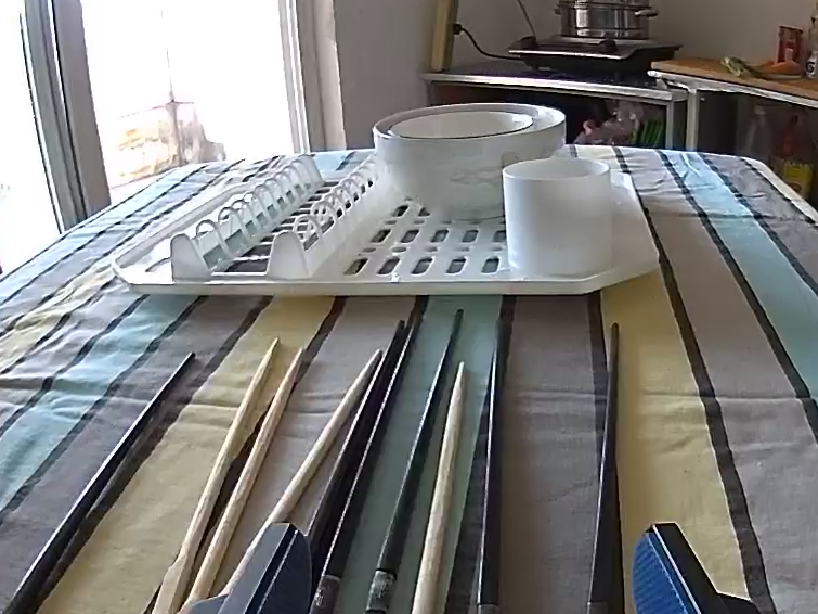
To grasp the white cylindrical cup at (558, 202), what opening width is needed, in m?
About 0.066 metres
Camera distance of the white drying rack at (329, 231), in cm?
About 47.4 centimetres
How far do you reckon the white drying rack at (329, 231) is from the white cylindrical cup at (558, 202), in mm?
About 178 millimetres
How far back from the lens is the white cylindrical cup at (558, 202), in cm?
About 38.5 centimetres
